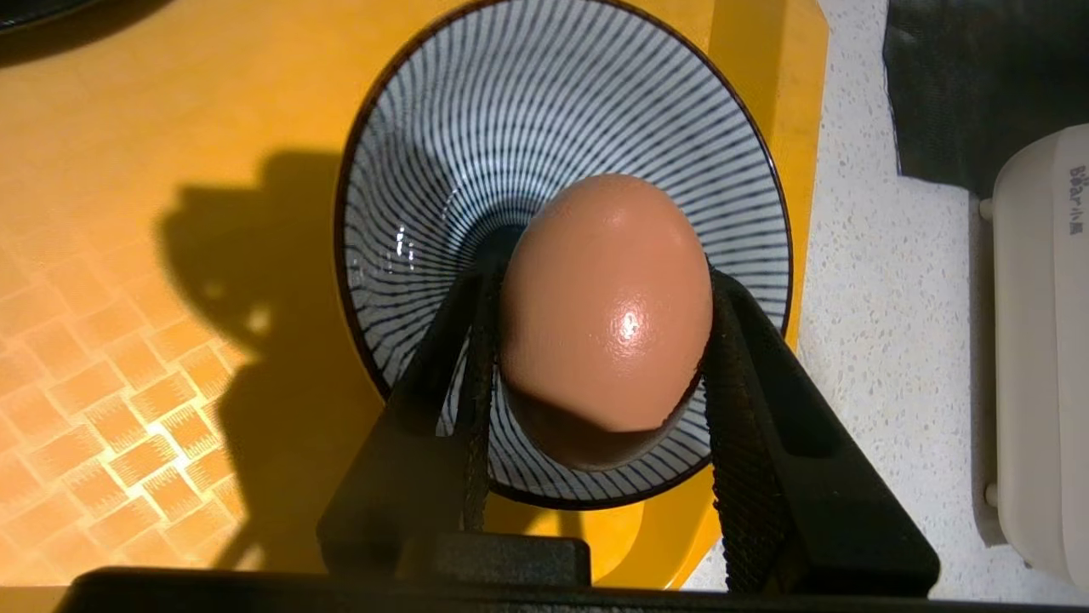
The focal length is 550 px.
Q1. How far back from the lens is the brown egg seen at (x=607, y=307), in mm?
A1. 101mm

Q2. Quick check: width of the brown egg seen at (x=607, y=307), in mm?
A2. 42mm

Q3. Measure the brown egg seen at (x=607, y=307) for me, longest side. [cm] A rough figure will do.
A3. 6cm

